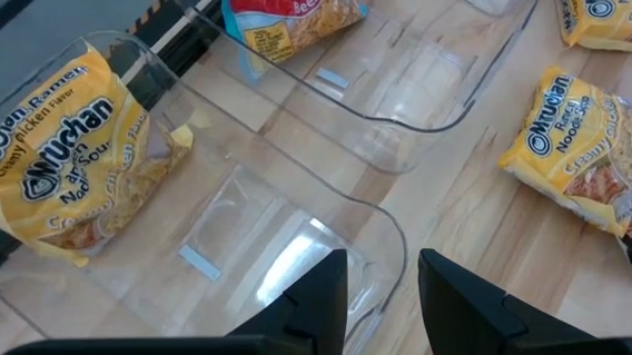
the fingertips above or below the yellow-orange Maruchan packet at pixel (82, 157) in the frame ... below
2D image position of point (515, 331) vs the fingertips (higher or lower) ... lower
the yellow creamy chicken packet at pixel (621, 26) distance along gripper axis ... 295mm
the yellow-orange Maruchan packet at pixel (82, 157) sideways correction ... 183mm left
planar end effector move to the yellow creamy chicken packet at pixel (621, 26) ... 258mm right, then 101mm up
